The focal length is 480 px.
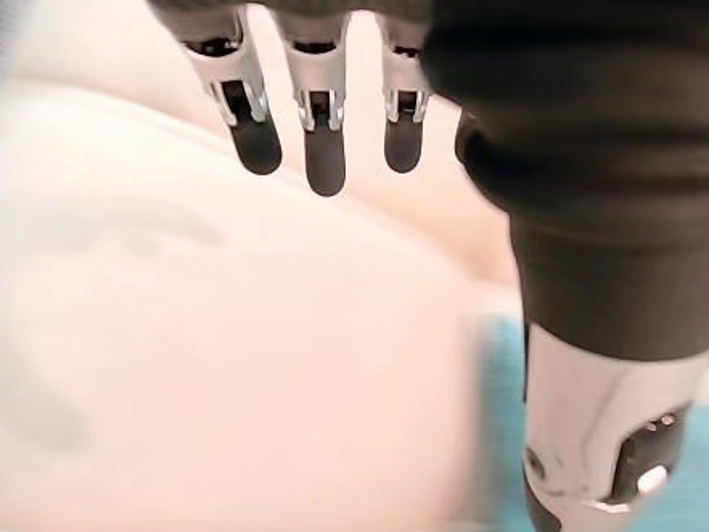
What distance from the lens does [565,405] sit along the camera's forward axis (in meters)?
0.070

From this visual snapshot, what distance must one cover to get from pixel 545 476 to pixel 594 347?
0.027 meters

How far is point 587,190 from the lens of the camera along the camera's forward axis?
0.057 metres

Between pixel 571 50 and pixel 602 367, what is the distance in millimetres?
41

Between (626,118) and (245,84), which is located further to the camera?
(245,84)

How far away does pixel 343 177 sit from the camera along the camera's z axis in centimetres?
17.2

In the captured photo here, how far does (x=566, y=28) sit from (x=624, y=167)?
0.67 inches

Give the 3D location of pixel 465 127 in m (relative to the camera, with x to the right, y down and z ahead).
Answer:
(0.017, -0.021, 0.072)

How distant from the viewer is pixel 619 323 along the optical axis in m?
0.062

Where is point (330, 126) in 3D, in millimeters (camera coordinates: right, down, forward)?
(-7, -43, 153)

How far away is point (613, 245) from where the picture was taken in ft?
0.190

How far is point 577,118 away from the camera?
2.13 inches

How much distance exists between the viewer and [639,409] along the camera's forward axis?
0.063 m

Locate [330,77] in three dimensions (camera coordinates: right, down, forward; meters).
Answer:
(-0.006, -0.051, 0.134)

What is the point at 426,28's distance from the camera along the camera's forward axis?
0.063 m

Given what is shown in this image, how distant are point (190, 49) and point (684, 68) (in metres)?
0.102

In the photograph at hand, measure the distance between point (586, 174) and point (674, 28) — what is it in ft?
0.055

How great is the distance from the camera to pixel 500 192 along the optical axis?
6.5cm

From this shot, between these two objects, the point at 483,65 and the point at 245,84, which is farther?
the point at 245,84
